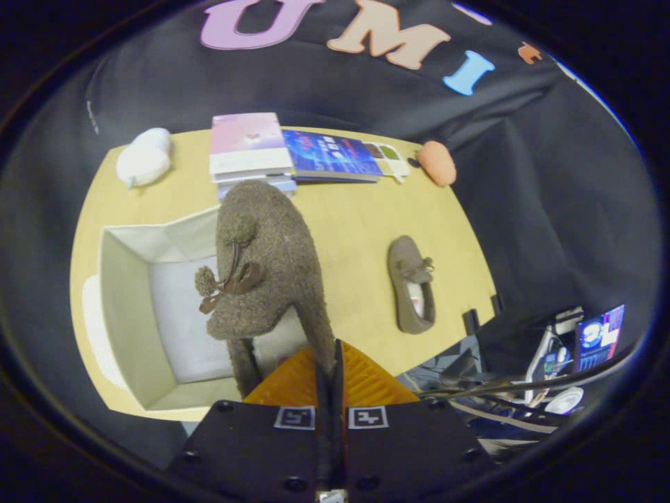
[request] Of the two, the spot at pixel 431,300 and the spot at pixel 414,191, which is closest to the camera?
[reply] The spot at pixel 431,300
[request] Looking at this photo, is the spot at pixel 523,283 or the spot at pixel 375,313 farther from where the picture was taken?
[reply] The spot at pixel 523,283
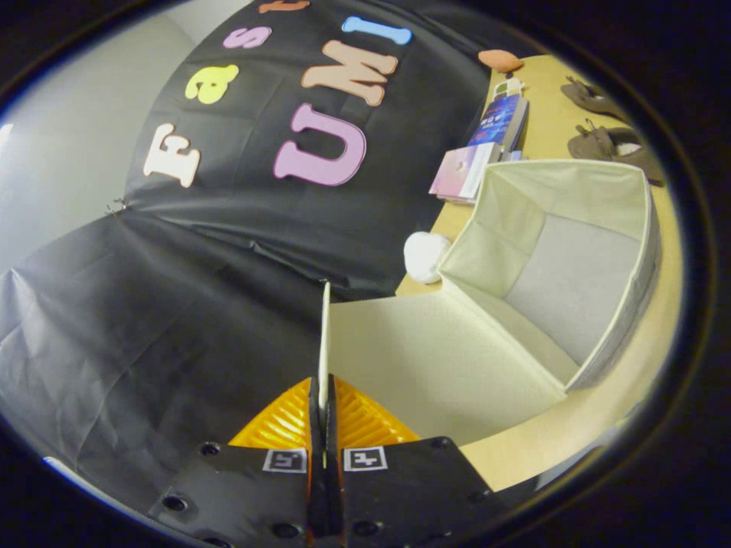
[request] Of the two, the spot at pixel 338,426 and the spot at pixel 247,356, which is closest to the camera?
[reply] The spot at pixel 338,426
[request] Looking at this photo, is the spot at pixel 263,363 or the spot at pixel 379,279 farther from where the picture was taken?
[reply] The spot at pixel 379,279
